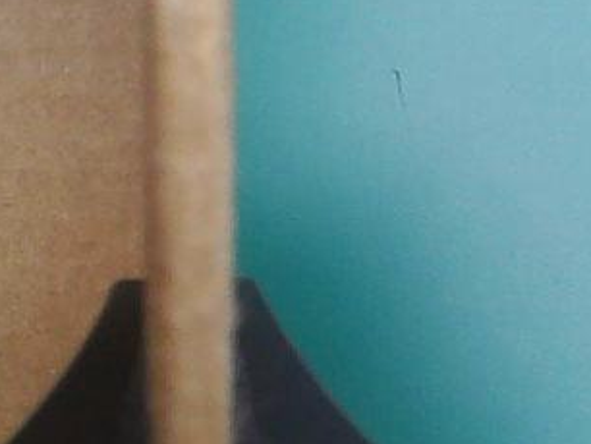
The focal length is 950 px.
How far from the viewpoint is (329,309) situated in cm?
33.6

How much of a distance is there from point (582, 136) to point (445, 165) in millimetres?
45

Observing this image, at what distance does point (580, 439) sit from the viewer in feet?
1.038

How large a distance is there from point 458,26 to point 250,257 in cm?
11.2

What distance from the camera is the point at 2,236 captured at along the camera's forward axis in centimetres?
15.7

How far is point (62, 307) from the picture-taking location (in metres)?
0.160

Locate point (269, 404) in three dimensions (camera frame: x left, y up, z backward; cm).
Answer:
(0.3, -1.7, -9.2)

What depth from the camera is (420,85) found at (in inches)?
13.56

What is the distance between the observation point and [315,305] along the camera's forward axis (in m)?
0.337

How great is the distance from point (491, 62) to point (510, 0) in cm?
2.4

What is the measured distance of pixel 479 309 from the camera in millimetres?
328

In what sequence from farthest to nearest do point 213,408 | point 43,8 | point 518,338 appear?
point 518,338, point 43,8, point 213,408

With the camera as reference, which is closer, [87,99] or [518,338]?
[87,99]

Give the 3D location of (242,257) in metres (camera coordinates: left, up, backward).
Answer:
(0.019, -0.013, -0.345)

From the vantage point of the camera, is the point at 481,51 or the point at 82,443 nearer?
the point at 82,443

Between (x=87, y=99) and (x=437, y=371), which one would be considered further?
(x=437, y=371)

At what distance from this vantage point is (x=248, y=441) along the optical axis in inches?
3.33

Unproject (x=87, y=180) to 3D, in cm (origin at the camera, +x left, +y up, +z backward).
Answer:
(3.4, 0.7, -15.5)

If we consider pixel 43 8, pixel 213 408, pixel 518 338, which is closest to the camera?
pixel 213 408

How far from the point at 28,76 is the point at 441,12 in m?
0.225

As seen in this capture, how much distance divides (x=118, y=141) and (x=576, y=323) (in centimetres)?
20.9

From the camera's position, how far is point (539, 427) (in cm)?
31.9

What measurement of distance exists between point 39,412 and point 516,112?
0.273 metres
